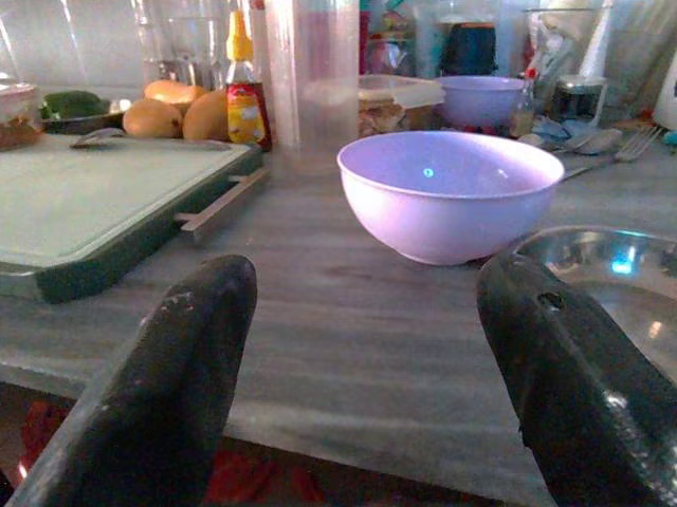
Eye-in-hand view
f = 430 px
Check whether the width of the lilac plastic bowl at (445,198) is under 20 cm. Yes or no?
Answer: yes
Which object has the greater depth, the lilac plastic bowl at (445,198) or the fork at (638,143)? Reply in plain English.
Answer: Comparing how far the lilac plastic bowl at (445,198) and the fork at (638,143) are from the camera, the farther is the fork.
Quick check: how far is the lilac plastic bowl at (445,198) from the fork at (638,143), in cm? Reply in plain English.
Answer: The lilac plastic bowl at (445,198) and the fork at (638,143) are 43.2 cm apart.
